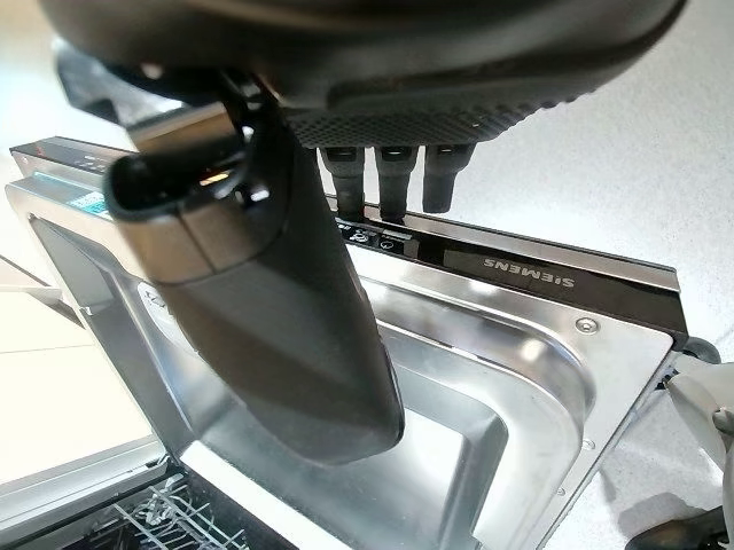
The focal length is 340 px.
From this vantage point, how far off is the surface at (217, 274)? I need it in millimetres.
Maybe 55mm.
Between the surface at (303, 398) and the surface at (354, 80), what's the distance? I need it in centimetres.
Straight line: 5.9cm.
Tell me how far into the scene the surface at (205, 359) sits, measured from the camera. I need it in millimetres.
Roughly 69mm.
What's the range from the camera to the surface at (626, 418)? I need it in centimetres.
Roughly 12.1cm.
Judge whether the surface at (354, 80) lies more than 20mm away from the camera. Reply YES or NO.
YES
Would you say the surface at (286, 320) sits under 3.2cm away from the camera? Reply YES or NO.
NO
